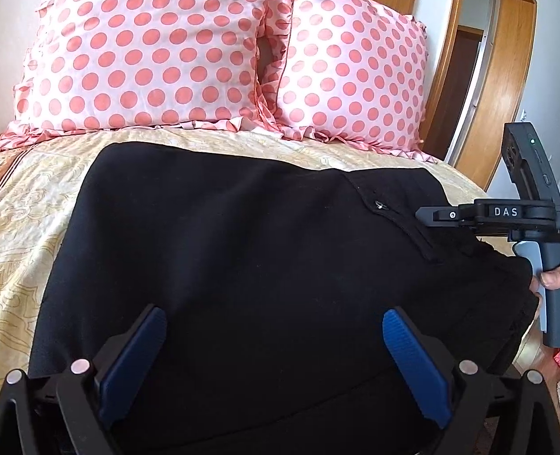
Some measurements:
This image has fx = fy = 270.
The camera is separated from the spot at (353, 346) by 4.9 inches.
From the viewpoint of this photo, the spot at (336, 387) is 4.2 inches away.
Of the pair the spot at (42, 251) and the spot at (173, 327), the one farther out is the spot at (42, 251).
